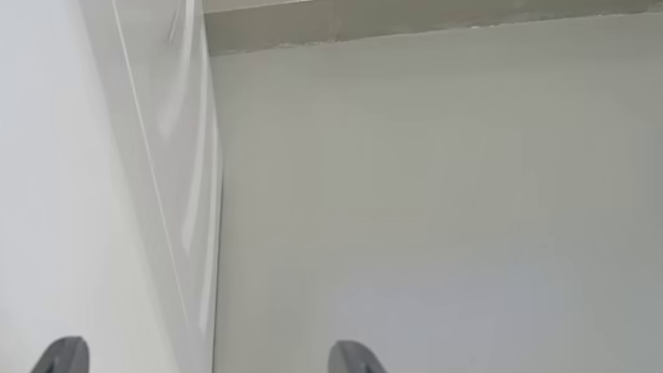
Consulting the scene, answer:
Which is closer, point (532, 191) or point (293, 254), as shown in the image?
point (293, 254)

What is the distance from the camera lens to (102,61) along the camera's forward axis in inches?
9.47

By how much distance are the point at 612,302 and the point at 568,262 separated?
57 mm

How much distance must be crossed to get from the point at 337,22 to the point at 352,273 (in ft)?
1.610

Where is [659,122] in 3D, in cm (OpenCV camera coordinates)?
(38.1, -7.2, 82.4)

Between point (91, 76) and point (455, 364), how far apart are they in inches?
16.64

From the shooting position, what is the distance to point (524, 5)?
1010 mm

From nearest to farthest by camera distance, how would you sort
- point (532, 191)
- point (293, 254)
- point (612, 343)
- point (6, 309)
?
point (6, 309)
point (612, 343)
point (293, 254)
point (532, 191)

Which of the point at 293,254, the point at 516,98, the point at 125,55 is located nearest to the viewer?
the point at 125,55

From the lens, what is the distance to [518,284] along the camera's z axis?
621 millimetres

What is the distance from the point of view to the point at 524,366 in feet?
1.799

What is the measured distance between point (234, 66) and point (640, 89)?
1.810 ft

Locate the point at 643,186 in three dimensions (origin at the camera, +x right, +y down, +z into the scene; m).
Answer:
(0.326, 0.004, 0.732)

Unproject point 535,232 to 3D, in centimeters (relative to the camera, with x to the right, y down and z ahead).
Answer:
(20.5, 5.0, 67.8)

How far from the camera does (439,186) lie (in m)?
0.735

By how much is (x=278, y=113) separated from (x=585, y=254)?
423 mm

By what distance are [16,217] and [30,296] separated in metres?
0.059

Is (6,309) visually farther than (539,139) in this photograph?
No

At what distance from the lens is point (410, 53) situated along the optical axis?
98.4 centimetres

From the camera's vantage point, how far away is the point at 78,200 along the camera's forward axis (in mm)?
273

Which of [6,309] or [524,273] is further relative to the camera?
[524,273]

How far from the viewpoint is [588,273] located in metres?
0.634

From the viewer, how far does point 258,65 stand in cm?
99.0
